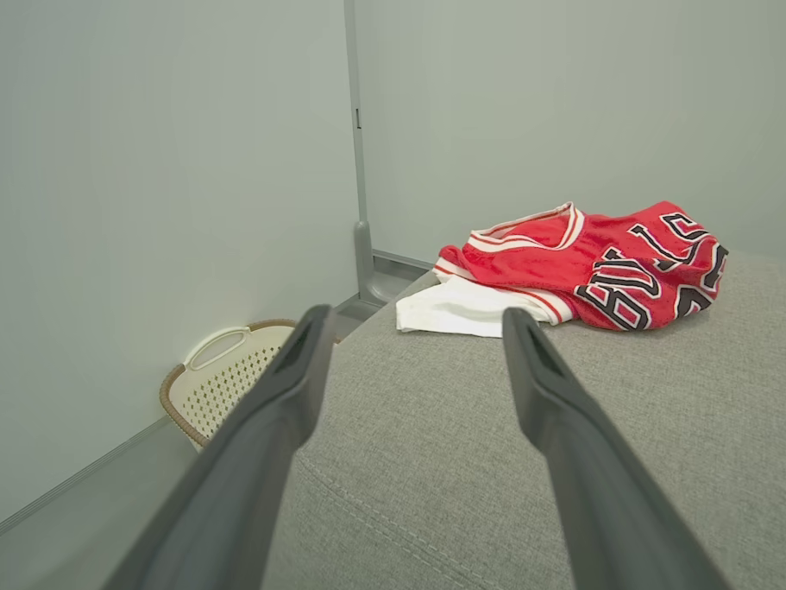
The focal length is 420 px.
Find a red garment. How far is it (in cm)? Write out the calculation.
Pixel: (625, 270)
Opposite edges: (436, 266), (723, 266)
Size in pixels = 723 - 436 = 287 px
Physical size ≈ 23.5 cm
Depth = focal length * physical size / size in pixels = 420 * 23.5 / 287 = 34.4 cm
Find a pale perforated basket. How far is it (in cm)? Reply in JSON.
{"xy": [204, 387], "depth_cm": 63.0}
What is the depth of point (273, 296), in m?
0.736
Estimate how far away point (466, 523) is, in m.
0.226
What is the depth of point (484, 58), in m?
0.810
